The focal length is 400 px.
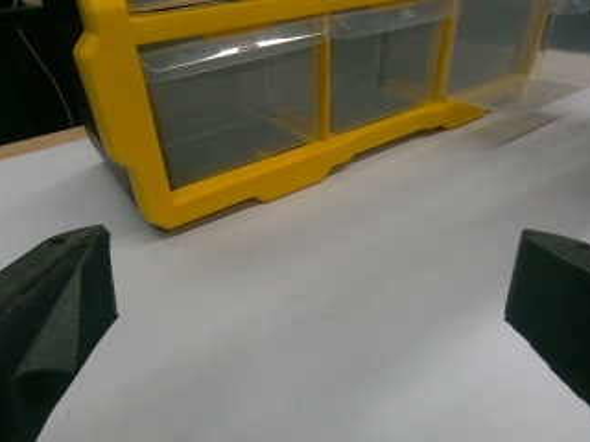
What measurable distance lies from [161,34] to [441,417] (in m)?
0.20

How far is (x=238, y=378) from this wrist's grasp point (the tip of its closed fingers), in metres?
0.08

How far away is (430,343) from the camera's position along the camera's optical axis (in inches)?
6.88

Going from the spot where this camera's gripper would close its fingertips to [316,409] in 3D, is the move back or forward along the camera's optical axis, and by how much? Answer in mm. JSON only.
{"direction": "forward", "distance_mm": 36}

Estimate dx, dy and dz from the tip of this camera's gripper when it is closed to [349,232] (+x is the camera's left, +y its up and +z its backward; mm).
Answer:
(-30, 0, -128)

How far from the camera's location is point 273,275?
212 millimetres

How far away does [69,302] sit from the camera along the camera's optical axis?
0.236ft

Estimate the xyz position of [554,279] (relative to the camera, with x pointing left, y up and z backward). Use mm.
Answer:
(-50, -11, -80)

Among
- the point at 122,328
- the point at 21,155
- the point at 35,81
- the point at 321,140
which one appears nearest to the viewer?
the point at 122,328

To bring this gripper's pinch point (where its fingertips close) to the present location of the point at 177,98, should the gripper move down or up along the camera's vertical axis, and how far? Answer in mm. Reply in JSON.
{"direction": "up", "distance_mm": 73}

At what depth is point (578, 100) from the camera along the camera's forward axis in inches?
16.26

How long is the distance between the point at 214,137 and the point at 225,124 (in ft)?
0.03

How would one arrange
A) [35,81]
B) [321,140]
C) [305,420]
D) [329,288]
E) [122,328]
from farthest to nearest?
[35,81], [321,140], [329,288], [122,328], [305,420]

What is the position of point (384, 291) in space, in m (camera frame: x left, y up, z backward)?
(-0.044, -0.035, -0.201)

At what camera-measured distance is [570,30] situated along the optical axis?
28.7 centimetres

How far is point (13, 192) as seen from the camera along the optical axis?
29.2 cm

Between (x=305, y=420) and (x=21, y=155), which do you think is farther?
(x=21, y=155)

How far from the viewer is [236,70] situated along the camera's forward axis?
0.22 meters

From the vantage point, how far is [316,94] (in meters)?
0.27

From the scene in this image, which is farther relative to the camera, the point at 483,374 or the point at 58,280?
the point at 483,374

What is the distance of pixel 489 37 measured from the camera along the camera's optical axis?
11.76 inches

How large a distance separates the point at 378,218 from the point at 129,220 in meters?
0.16

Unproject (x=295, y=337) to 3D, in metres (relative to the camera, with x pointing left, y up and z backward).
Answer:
(0.000, -0.052, -0.178)

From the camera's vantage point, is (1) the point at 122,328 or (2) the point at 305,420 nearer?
(2) the point at 305,420

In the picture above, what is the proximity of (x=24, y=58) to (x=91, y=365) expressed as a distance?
3.891 ft

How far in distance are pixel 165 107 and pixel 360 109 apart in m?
0.15

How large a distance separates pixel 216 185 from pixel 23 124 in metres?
1.15
